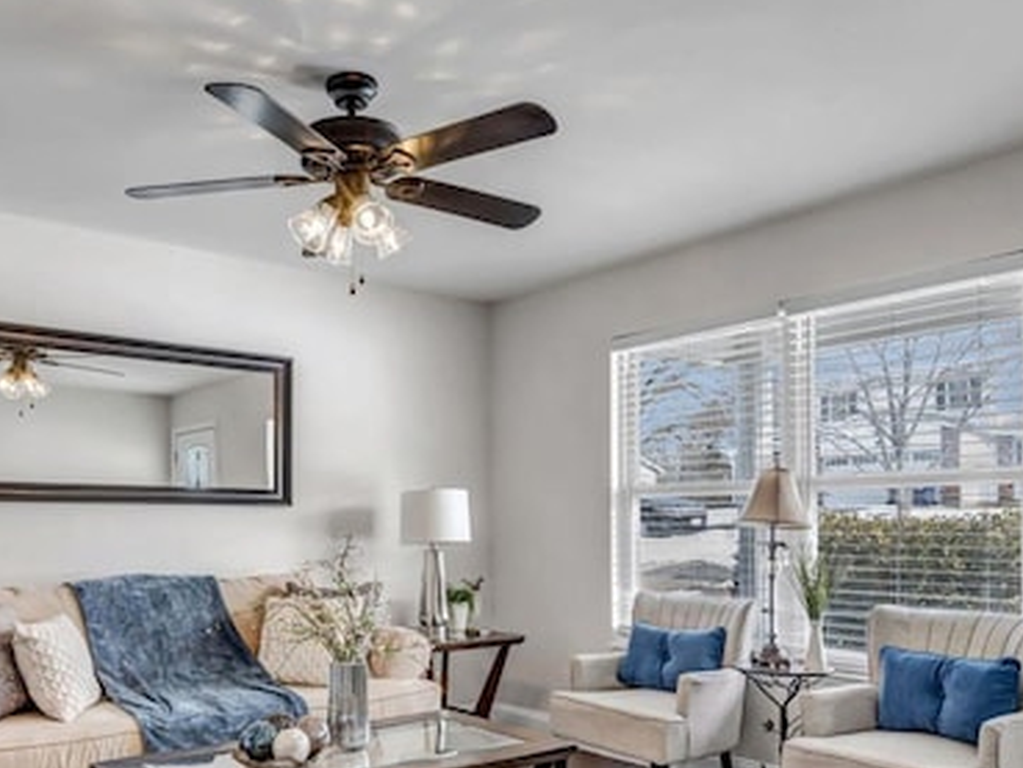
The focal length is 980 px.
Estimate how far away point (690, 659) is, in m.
4.27
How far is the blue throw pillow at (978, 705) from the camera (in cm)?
327.7
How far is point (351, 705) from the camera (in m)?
3.02
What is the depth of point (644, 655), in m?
4.47
